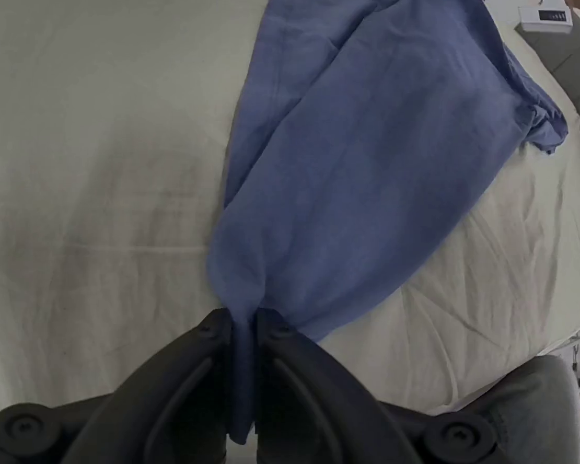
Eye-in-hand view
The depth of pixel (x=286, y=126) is 5.9 in.
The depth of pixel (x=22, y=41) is 4.1 in.
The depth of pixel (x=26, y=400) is 3.0 in.
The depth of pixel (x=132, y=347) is 4.1 in.
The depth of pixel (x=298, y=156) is 5.8 in.
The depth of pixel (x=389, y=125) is 7.1 in.
